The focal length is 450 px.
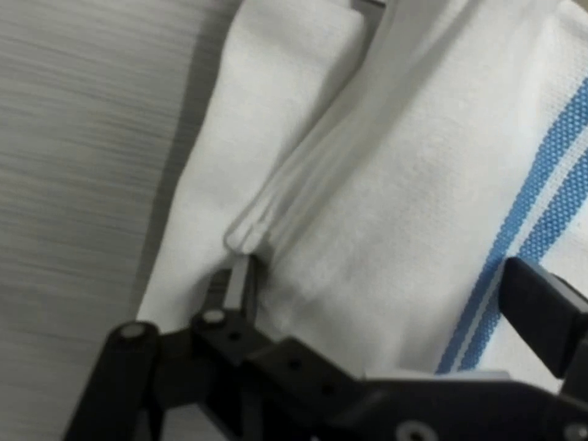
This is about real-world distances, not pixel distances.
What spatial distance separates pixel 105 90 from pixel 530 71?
13.5 centimetres

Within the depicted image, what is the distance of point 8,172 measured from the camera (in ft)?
0.48

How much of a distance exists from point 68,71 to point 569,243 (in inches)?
7.05

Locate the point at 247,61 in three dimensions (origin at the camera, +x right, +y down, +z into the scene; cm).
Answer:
(-1.4, -5.0, 14.1)

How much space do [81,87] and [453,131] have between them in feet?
0.38

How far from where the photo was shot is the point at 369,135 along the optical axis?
14.0cm

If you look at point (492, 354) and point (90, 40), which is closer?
point (90, 40)

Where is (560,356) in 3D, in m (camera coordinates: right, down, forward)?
(0.077, 0.039, 0.129)

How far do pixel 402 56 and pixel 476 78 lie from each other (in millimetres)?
23

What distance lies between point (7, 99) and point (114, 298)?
0.07 meters

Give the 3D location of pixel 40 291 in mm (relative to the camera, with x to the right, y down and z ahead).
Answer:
(-88, 25, 157)

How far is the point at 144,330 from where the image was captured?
10.4 centimetres

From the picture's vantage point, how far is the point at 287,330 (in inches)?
5.99

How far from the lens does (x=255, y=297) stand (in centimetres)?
14.5

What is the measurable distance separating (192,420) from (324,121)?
0.12 meters

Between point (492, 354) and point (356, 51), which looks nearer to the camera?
point (356, 51)

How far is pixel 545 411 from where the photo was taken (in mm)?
88

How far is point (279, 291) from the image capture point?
149mm

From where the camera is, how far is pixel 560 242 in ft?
0.53

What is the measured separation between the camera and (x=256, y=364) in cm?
9.2
